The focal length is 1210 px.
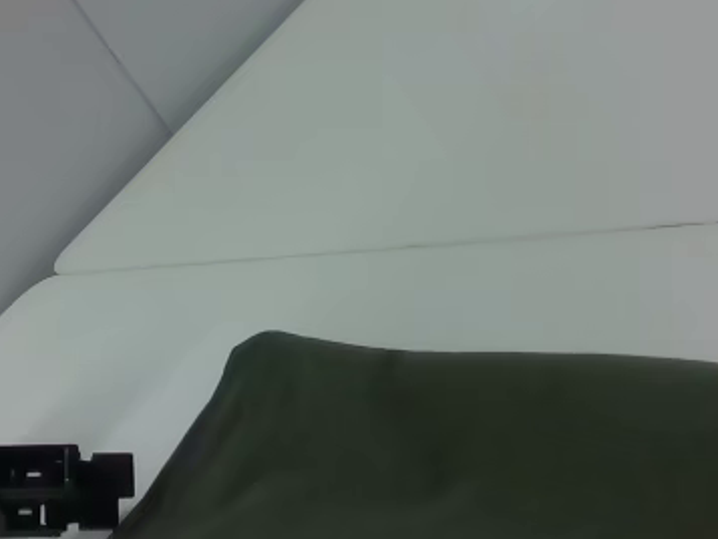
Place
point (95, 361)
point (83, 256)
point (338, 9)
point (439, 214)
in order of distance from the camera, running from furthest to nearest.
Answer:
point (338, 9)
point (83, 256)
point (95, 361)
point (439, 214)

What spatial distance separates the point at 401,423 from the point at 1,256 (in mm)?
552

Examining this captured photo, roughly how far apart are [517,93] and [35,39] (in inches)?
18.02

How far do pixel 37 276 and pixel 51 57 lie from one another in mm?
183

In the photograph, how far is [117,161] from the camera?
103.7 centimetres

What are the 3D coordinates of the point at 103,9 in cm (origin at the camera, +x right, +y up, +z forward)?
(-21.8, 22.3, 103.0)

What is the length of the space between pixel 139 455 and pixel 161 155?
467 mm

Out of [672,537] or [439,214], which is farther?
[439,214]

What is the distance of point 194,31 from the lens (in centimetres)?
109.3

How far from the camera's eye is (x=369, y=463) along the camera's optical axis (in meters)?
0.50

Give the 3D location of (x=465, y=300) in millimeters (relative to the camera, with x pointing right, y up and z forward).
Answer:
(48, -14, 562)

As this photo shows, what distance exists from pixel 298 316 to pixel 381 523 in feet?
0.66

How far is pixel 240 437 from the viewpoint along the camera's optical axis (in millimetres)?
569

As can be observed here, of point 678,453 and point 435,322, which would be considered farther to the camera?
point 435,322

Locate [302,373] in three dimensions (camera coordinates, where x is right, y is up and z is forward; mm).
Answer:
(-27, -50, 588)

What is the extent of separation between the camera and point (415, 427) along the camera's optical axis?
49.9 centimetres

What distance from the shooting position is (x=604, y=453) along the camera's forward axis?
42.5cm

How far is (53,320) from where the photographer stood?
863 millimetres

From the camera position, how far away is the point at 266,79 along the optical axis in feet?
3.42

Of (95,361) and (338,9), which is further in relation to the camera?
(338,9)

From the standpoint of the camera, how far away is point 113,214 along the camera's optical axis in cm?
98.4

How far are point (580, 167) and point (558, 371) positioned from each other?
155 millimetres

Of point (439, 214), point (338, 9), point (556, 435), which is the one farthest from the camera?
point (338, 9)
